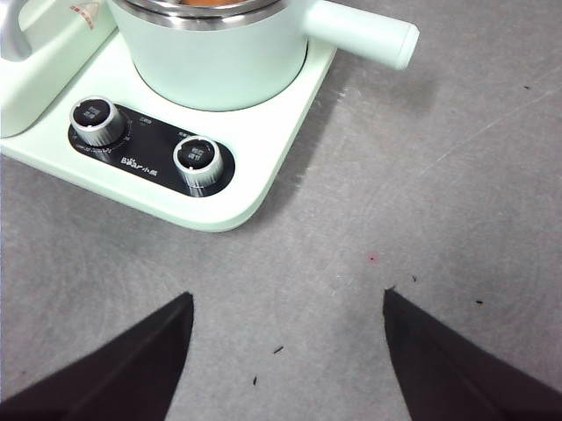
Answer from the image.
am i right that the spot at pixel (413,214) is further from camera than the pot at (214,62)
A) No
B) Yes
B
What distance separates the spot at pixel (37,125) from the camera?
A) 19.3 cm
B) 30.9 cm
B
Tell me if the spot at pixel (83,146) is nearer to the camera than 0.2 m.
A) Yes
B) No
B
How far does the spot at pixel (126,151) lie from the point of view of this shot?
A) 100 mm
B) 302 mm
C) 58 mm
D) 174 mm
B
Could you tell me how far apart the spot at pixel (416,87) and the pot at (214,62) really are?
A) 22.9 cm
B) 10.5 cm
A
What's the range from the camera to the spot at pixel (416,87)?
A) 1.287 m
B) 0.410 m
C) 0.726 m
B
